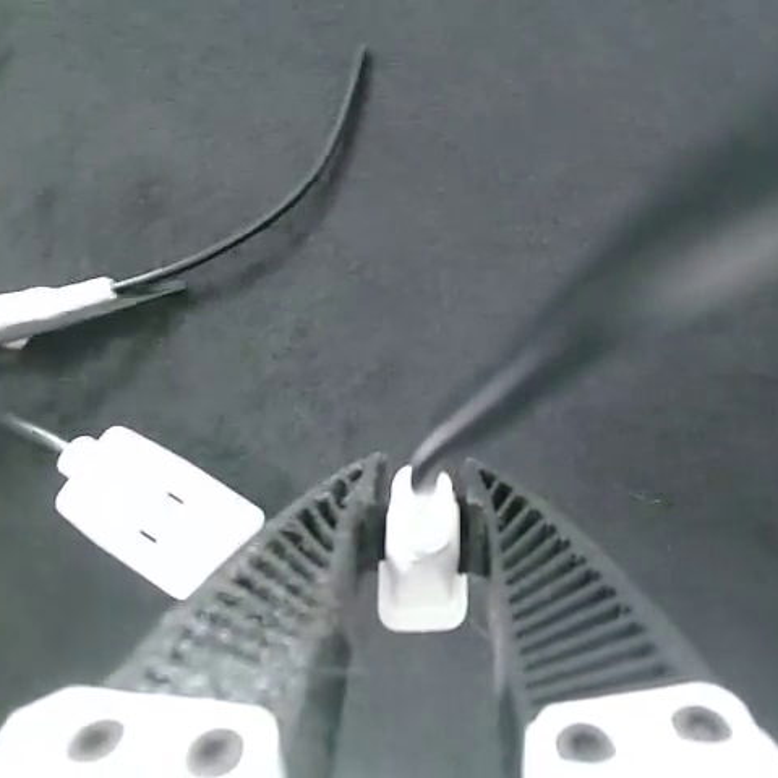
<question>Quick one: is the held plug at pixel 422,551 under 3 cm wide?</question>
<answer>yes</answer>
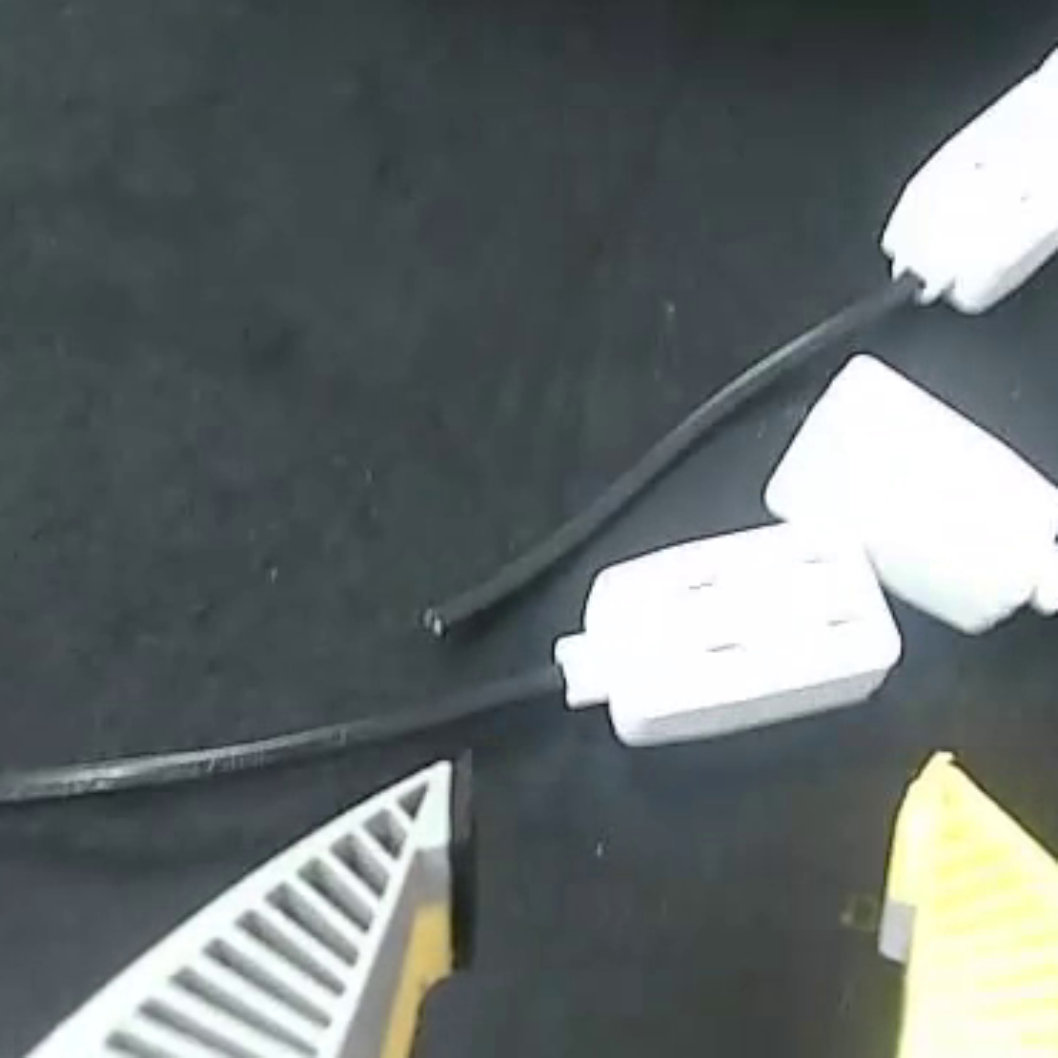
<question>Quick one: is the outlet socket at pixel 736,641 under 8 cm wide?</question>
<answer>yes</answer>
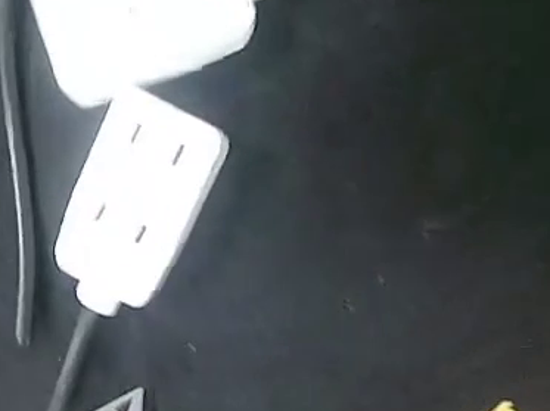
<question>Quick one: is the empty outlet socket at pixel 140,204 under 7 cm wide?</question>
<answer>yes</answer>
